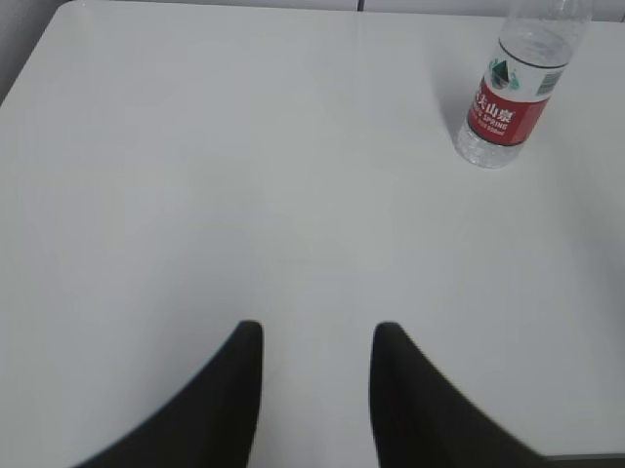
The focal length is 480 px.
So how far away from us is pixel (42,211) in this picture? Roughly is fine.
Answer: Close to 42 centimeters.
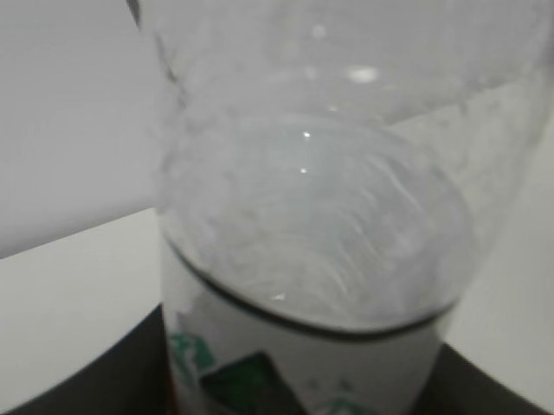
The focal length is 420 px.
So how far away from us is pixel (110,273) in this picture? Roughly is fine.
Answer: Close to 32 centimeters.
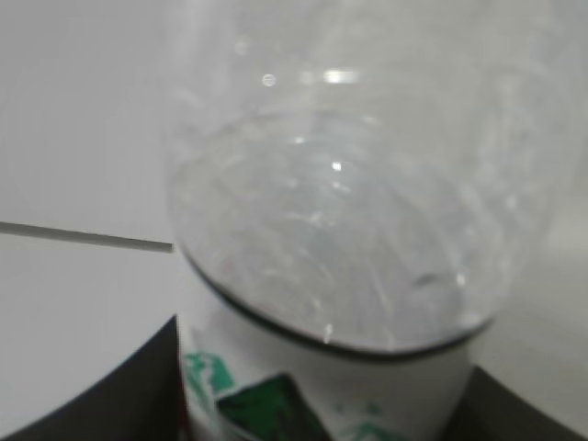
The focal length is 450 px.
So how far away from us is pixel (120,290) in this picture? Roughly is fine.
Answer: Close to 35 centimeters.
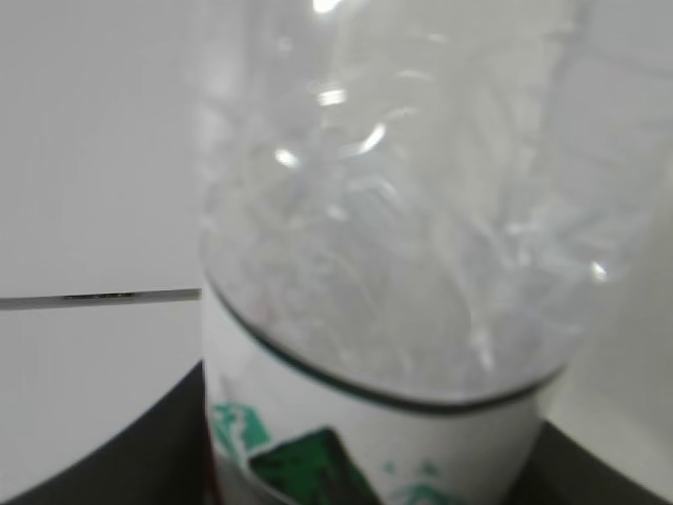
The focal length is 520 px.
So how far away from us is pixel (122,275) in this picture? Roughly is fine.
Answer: Close to 33 centimeters.
